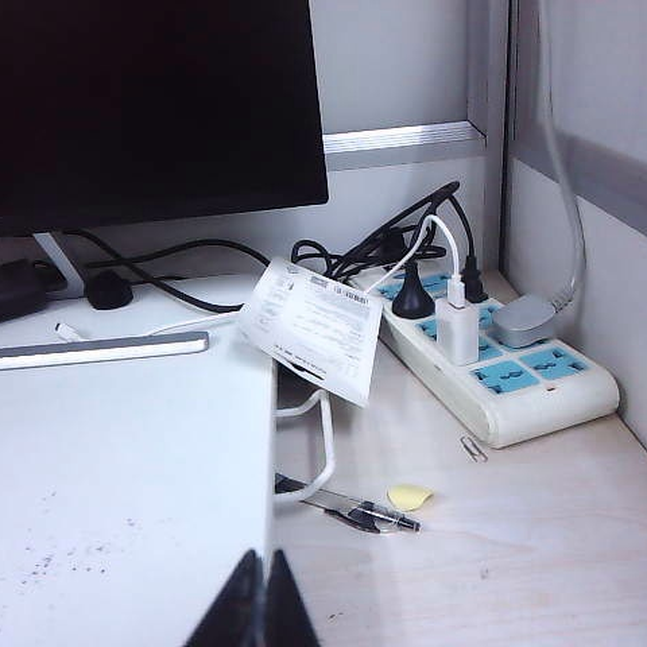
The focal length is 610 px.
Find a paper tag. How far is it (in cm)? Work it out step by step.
Location: (316, 330)
Opposite edges: (248, 300), (374, 354)
Size in the image = √((374 - 248)² + (354 - 300)²) = 137 px
True size ≈ 10.3 cm
Depth = focal length · true size / size in the image = 610 · 10.3 / 137 = 45.9 cm
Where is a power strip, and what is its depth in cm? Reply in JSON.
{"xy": [498, 364], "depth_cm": 42.9}
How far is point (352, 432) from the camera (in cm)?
43.6
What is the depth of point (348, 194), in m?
0.620
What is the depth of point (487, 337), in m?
0.464
